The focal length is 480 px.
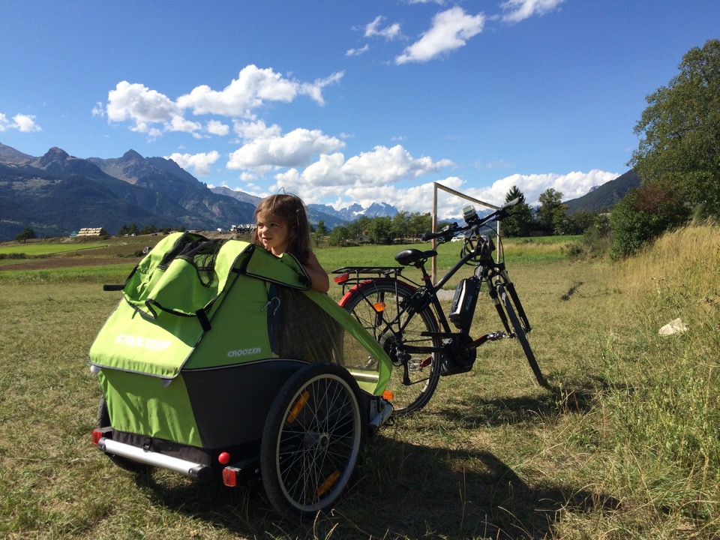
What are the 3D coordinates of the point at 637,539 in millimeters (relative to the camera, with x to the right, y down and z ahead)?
(1189, 1157, 2045)

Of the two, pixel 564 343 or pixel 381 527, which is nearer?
pixel 381 527

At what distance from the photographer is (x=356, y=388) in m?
2.60

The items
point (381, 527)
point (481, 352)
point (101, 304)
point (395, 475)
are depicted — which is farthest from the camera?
point (101, 304)

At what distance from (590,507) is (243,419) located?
1797 millimetres

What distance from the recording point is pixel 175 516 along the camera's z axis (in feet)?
8.04

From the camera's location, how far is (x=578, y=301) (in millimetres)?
9039

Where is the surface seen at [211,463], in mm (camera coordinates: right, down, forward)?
(-667, 873, 2146)

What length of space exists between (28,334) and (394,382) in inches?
259

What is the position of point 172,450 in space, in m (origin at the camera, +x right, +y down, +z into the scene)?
(-0.88, 0.85, 2.24)

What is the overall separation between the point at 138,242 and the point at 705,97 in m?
76.0

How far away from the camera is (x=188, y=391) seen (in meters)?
2.09

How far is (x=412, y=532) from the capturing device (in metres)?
2.31

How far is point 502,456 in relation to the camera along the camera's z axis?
312 centimetres

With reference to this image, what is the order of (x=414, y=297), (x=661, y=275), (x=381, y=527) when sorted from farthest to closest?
(x=661, y=275) → (x=414, y=297) → (x=381, y=527)

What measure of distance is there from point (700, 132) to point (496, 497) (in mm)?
49257

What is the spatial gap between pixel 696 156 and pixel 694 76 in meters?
8.68

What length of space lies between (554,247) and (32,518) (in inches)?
1496

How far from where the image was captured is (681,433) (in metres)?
2.61

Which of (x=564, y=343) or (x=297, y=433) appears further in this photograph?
(x=564, y=343)

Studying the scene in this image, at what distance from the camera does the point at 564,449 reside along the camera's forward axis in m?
3.09

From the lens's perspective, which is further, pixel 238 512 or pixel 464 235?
pixel 464 235

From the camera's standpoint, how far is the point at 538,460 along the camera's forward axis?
3.02 m
